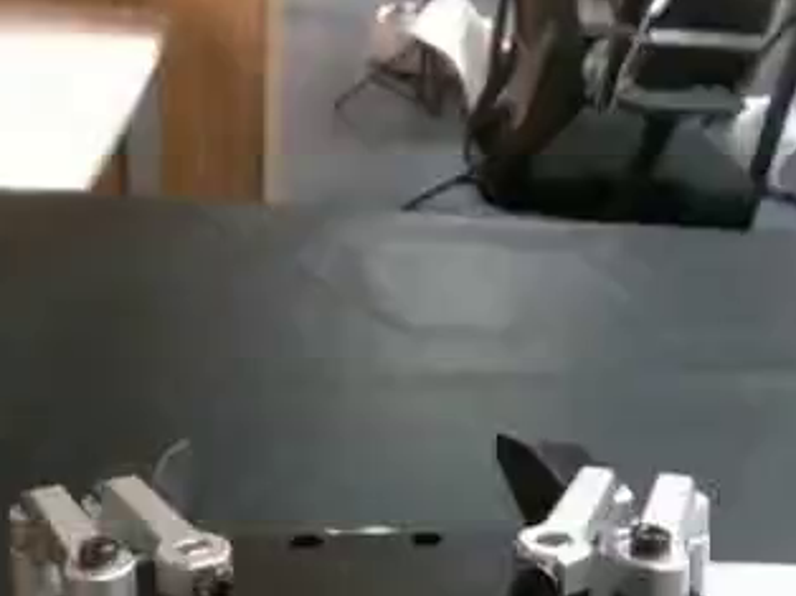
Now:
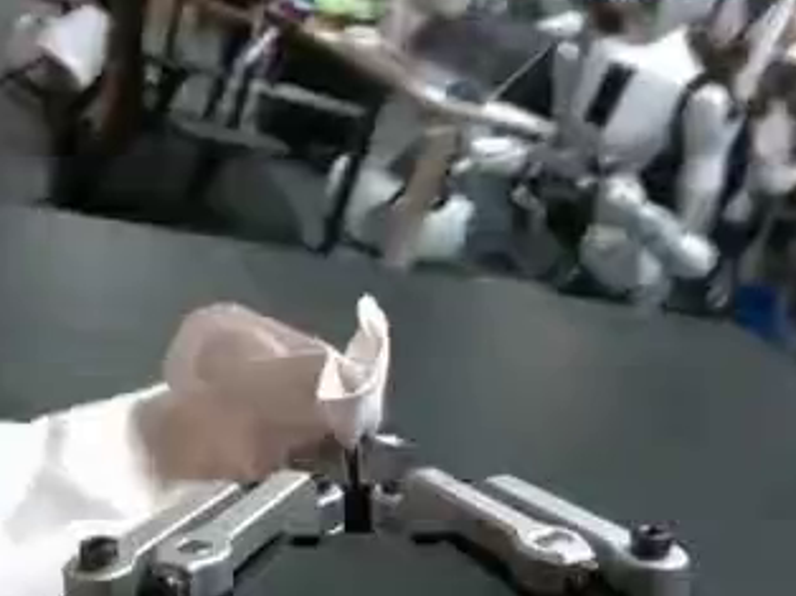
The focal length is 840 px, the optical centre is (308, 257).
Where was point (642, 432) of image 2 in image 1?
out of view
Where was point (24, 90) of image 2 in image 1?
[392, 78]
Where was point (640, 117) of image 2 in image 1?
out of view
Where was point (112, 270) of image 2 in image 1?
out of view
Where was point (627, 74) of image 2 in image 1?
out of view
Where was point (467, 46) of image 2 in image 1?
out of view
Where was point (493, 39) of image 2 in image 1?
out of view
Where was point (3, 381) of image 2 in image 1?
out of view
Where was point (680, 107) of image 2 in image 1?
out of view
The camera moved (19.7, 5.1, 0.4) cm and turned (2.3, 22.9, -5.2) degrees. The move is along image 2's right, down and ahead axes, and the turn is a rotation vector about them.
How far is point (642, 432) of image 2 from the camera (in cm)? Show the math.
In image 1: out of view, so can't triangulate
Estimated depth ≈ 55.7 cm
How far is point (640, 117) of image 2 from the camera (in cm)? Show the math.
In image 1: out of view, so can't triangulate
Estimated depth ≈ 217.8 cm
